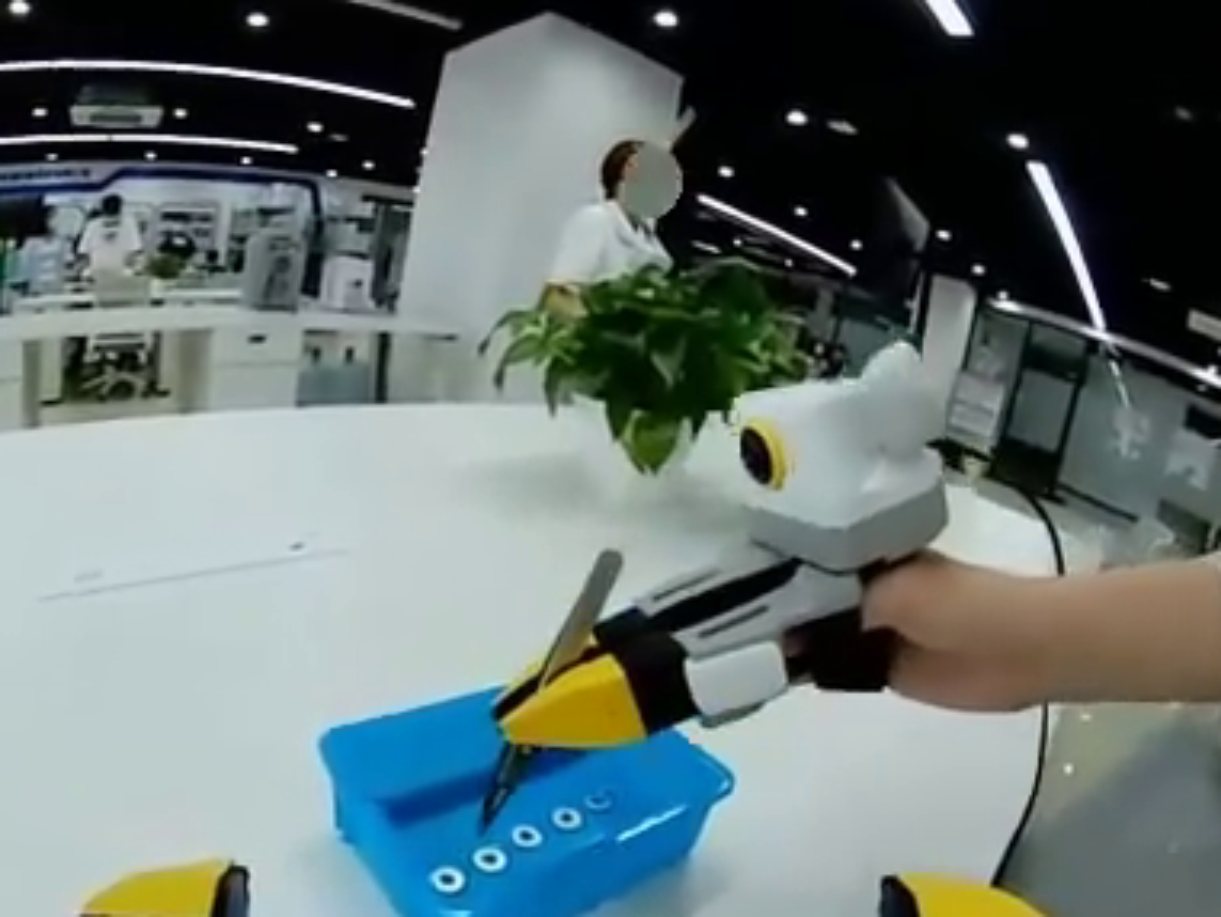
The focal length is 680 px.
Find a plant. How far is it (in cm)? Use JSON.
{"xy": [668, 351], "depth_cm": 71.9}
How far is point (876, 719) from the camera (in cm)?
47.8
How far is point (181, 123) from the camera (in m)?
3.781
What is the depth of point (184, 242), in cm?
452.4
